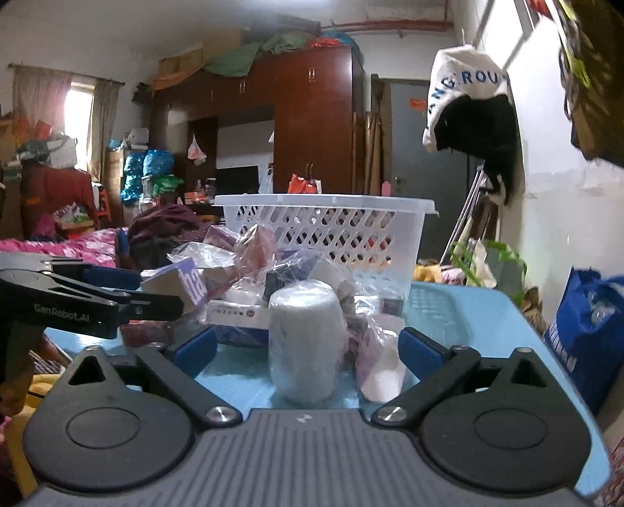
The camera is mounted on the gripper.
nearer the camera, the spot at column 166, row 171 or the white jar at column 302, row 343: the white jar at column 302, row 343
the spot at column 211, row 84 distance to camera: 2.78 meters
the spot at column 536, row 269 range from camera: 0.90 meters
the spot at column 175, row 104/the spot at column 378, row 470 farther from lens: the spot at column 175, row 104
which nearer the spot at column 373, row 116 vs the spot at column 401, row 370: the spot at column 401, row 370
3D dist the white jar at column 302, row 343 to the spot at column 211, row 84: 3.53 meters
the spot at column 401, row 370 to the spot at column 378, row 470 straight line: 0.14 meters
